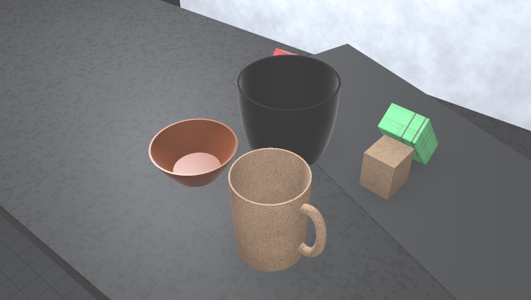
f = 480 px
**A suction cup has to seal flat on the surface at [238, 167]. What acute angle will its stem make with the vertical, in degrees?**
90

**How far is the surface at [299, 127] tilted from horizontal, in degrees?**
88

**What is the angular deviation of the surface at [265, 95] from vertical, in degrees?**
7

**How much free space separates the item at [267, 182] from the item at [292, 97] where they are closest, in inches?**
2.6

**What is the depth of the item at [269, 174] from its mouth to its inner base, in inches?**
3.9

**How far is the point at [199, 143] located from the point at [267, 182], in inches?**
6.1

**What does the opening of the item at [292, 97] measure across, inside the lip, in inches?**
4.8

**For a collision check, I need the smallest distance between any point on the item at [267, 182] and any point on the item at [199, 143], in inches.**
2.3

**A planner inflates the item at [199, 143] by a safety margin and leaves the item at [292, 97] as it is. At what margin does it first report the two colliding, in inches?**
0.5

